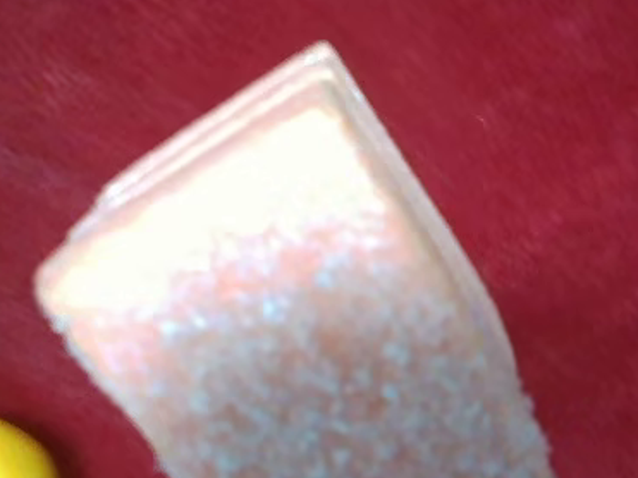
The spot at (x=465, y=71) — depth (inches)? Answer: 9.2 inches
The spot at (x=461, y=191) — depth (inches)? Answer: 9.7 inches
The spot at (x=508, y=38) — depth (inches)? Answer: 9.2 inches
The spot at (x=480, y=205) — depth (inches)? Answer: 9.7 inches
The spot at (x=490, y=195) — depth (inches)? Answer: 9.7 inches
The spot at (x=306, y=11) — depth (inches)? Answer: 8.9 inches
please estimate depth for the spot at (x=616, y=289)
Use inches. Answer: 10.2 inches
